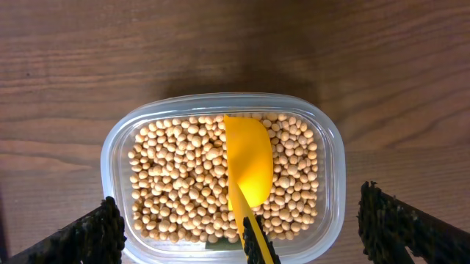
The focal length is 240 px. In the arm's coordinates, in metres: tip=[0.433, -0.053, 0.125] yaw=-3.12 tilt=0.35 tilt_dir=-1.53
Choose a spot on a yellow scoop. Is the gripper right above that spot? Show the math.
Yellow scoop: at (248, 143)
Going straight down, the gripper lands at: (233, 184)
Gap right in the picture ≈ 0.009 m
Gap up in the picture ≈ 0.023 m
Picture right, in the arm's axes = (cos(yaw), sin(yaw)) = (cos(-3.12), sin(-3.12)) = (-1.000, -0.022)
Picture up, in the arm's axes = (-sin(yaw), cos(yaw)) = (0.022, -1.000)
Move = gap right × picture right + gap up × picture up = 0.009 × (-1.000, -0.022) + 0.023 × (0.022, -1.000) = (-0.008, -0.023) m
Goal = tip + move = (0.433, -0.053) + (-0.008, -0.023) = (0.425, -0.076) m
Distance to move = √((-0.008)² + (-0.023)²) = 0.024 m
Lined up (within 0.02 m)? 0.024 ≥ 0.02, so no
